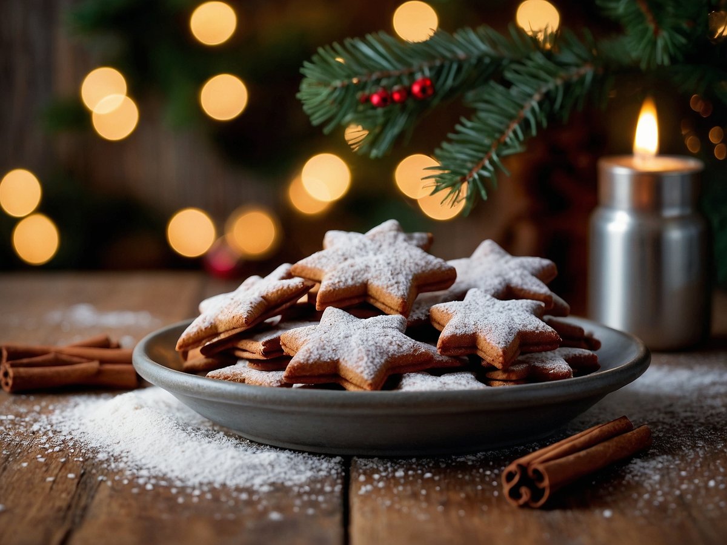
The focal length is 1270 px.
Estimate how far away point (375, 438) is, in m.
0.52
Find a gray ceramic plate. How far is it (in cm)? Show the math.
Position in the image: (392, 408)
Edges: (152, 383), (643, 372)
Span in the image = sqrt((643 - 152)^2 + (383 - 372)^2) = 491 px
True span ≈ 20.0 cm
Distance from the camera = focal length * true span / span in the image = 1270 * 20.0 / 491 = 51.7 cm
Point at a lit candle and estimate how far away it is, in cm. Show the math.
Position in the image: (649, 244)
Edges: (644, 101), (655, 347)
Span in the image = sqrt((655 - 644)^2 + (347 - 101)^2) = 246 px
True span ≈ 14.1 cm
Distance from the camera = focal length * true span / span in the image = 1270 * 14.1 / 246 = 72.8 cm
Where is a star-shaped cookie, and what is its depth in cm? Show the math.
Position in the image: (356, 352)
Edges: (283, 349), (461, 363)
Span in the image = sqrt((461 - 283)^2 + (363 - 349)^2) = 179 px
True span ≈ 7.3 cm
Distance from the camera = focal length * true span / span in the image = 1270 * 7.3 / 179 = 51.8 cm
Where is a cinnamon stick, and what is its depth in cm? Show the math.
Position in the image: (570, 460)
Edges: (505, 490), (646, 426)
Span in the image = sqrt((646 - 505)^2 + (490 - 426)^2) = 155 px
True span ≈ 6.2 cm
Distance from the camera = focal length * true span / span in the image = 1270 * 6.2 / 155 = 50.8 cm
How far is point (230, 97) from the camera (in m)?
1.02
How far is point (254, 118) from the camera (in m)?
1.07
